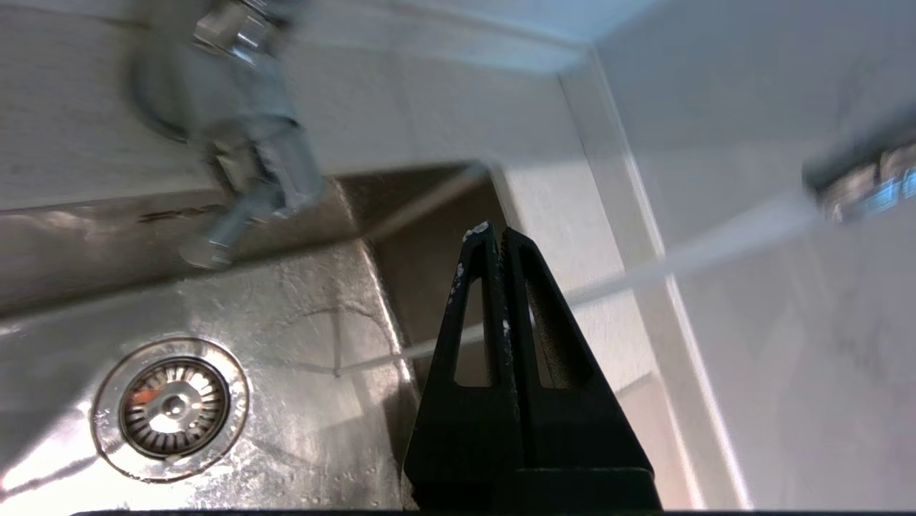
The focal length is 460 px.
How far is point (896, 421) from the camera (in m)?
0.421
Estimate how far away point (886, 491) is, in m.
0.438
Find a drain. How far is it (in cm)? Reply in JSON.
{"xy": [173, 395], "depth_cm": 39.4}
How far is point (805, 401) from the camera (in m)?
0.464
